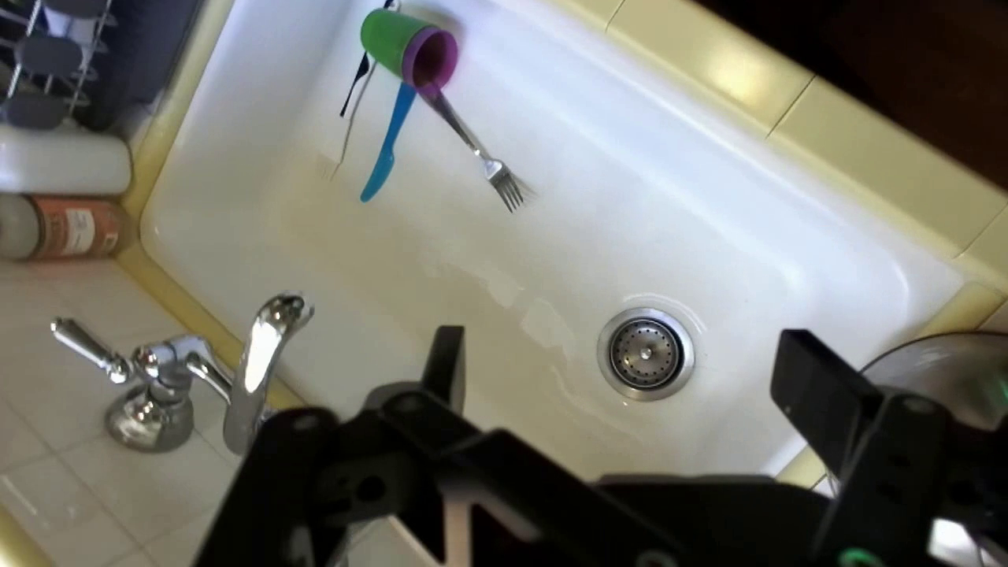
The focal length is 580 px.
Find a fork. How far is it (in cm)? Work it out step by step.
Position in the image: (498, 176)
Edges: (428, 84), (520, 204)
Size in pixels = √((520 - 428)² + (204 - 84)²) = 151 px
Physical size ≈ 18.7 cm
Distance = focal length · physical size / size in pixels = 580 · 18.7 / 151 = 71.8 cm
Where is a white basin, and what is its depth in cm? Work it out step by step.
Position in the image: (677, 223)
Edges: (212, 58), (801, 445)
Size in pixels = √((801 - 212)² + (445 - 58)²) = 705 px
Physical size ≈ 71.3 cm
Distance = focal length · physical size / size in pixels = 580 · 71.3 / 705 = 58.7 cm
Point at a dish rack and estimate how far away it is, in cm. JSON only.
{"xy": [36, 91], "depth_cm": 57.0}
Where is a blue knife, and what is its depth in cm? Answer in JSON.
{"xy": [407, 93], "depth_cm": 73.4}
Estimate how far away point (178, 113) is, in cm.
65.9
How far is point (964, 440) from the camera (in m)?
0.113
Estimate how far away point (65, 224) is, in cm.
61.3
